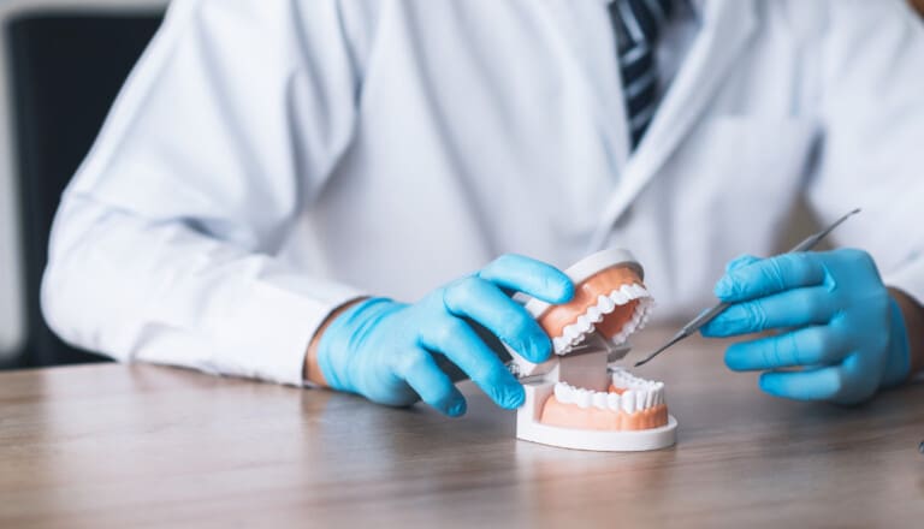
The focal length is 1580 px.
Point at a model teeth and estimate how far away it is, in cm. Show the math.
Position in the image: (614, 399)
Edges: (555, 396), (663, 396)
Size in the image = 663 − 555 = 108 px
Real size ≈ 6.2 cm
Distance from the camera = focal length × real size / size in the image = 1580 × 6.2 / 108 = 90.7 cm
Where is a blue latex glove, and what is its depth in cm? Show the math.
Position in the image: (448, 330)
Edges: (323, 373), (570, 298)
Size in the image = √((570 − 323)² + (373 − 298)²) = 258 px
Real size ≈ 15.5 cm
Distance from the camera = focal length × real size / size in the image = 1580 × 15.5 / 258 = 94.9 cm
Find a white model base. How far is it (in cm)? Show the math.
Position in the image: (586, 435)
Edges: (516, 416), (671, 445)
Size in the image = √((671 − 516)² + (445 − 416)²) = 158 px
Real size ≈ 9.0 cm
Distance from the camera = focal length × real size / size in the image = 1580 × 9.0 / 158 = 90.0 cm
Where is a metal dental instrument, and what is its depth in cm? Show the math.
Position in the image: (722, 307)
Edges: (635, 364), (859, 210)
Size in the image = √((859 − 635)² + (364 − 210)²) = 272 px
Real size ≈ 17.1 cm
Distance from the camera = focal length × real size / size in the image = 1580 × 17.1 / 272 = 99.3 cm
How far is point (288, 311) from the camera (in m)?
1.10
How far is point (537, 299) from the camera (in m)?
0.92
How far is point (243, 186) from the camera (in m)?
1.26
